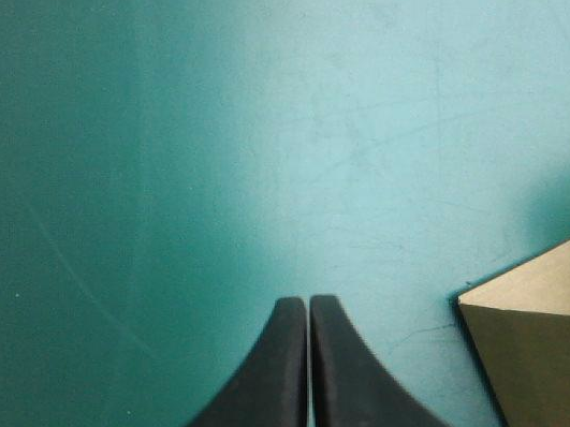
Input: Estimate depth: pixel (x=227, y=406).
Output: 7.7 cm
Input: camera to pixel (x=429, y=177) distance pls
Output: 28.1 cm
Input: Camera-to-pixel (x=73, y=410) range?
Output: 26.2 cm
